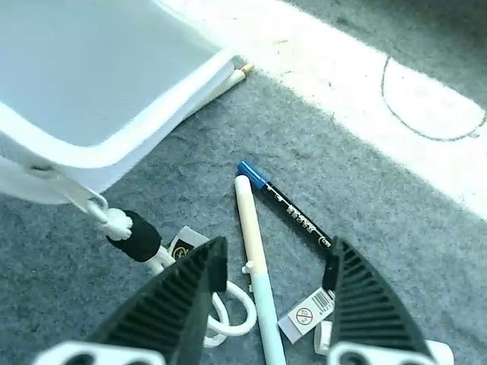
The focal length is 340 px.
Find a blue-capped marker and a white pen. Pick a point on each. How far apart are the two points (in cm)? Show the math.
Blue-capped marker: at (246, 169), depth ≈ 25.0 cm
White pen: at (256, 266), depth ≈ 22.3 cm
Gap in the image plane ≈ 6.5 cm
Depth gap = 25.0 - 22.3 = 2.7 cm
Distance = √(gap in the image plane² + depth gap²) = √(6.5² + 2.7²) = 7.0 cm
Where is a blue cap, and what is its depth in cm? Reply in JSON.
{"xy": [257, 179], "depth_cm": 24.7}
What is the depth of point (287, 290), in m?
0.229
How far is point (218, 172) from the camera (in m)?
0.256
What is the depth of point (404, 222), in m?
0.251
